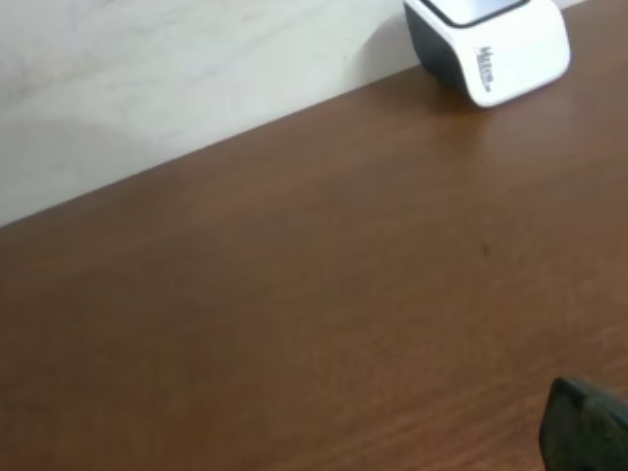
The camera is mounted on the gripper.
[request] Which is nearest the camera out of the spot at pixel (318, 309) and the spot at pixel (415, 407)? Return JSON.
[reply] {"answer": "spot at pixel (415, 407)"}
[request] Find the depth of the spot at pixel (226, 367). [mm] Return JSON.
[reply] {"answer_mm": 359}
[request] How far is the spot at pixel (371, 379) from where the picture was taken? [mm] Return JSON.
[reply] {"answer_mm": 324}
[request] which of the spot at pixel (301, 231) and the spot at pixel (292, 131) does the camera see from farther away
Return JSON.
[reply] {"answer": "spot at pixel (292, 131)"}
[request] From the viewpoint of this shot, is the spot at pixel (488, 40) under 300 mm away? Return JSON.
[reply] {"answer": false}
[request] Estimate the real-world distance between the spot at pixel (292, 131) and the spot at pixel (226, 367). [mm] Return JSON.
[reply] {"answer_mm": 297}
